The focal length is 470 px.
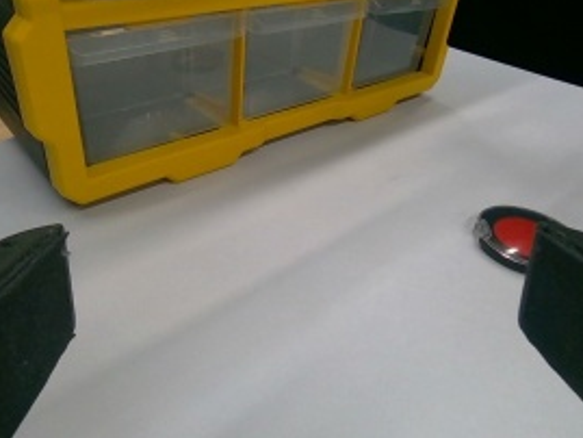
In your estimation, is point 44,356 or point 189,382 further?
point 189,382

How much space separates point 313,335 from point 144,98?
17.0cm

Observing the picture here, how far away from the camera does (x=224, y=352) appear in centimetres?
20.8

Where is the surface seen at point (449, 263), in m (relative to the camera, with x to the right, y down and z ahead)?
(0.089, 0.025, 0.278)

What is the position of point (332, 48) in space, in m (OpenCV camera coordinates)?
(0.032, -0.136, 0.376)

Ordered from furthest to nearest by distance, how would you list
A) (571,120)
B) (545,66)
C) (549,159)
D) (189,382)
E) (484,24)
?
1. (484,24)
2. (545,66)
3. (571,120)
4. (549,159)
5. (189,382)

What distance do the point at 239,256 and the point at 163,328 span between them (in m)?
0.063

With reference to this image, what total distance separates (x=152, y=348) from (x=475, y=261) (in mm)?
187

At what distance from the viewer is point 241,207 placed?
0.299 metres

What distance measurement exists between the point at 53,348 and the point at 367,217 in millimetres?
245

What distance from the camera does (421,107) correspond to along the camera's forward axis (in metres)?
0.469

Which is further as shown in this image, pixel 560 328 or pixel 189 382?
pixel 189 382

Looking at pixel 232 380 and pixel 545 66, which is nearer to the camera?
pixel 232 380

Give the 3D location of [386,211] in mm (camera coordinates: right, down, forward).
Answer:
(61, -5, 315)

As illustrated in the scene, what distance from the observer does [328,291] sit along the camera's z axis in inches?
9.72

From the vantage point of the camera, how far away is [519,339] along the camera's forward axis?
0.237 meters

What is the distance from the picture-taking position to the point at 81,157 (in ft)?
0.821

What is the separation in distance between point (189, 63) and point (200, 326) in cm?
16.4

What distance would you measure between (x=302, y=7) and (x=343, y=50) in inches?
2.76

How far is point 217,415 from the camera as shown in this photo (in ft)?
0.601

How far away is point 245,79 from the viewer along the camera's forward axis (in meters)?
0.326

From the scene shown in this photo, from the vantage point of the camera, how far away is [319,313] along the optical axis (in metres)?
0.234

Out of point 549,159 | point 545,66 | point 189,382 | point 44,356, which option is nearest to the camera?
point 44,356
